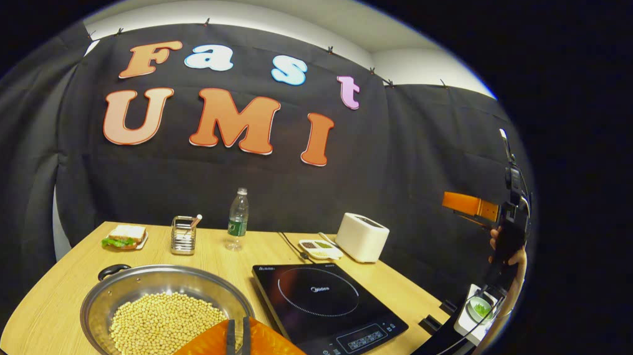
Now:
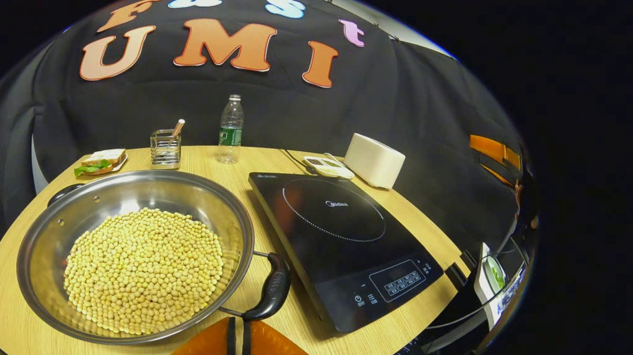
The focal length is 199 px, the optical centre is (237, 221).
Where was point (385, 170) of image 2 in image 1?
[370, 246]
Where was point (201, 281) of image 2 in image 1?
hidden
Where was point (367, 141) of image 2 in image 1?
[355, 221]
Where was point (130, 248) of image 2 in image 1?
[164, 321]
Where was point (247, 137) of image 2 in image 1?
[251, 221]
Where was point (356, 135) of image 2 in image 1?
[346, 215]
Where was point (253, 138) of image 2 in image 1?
[256, 220]
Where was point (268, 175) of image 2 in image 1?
[267, 267]
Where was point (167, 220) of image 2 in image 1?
[193, 304]
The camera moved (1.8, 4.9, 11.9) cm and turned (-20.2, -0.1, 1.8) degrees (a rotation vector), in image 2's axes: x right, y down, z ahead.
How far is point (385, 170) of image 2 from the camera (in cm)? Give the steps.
In image 1: (370, 246)
Lens distortion: too large to triangulate
Depth by eye ≈ 47.0 cm
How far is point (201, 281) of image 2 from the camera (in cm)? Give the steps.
In image 1: hidden, so can't triangulate
Depth by eye ≈ 20.4 cm
